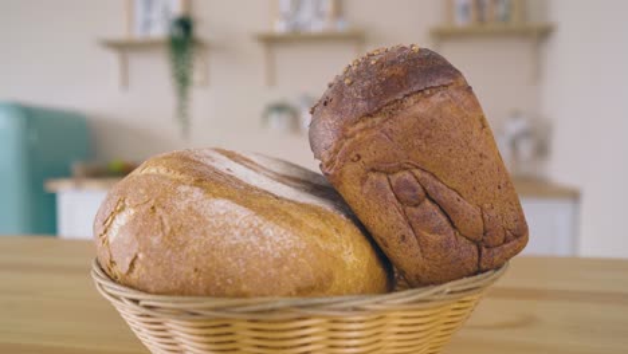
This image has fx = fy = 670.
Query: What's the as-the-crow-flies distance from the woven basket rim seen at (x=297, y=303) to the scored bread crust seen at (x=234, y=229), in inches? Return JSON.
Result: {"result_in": 3.1}
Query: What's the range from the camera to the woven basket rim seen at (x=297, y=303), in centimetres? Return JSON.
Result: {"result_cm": 49.6}
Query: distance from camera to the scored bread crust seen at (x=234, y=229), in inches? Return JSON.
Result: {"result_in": 20.6}
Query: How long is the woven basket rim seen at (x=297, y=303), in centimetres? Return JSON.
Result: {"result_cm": 30.2}
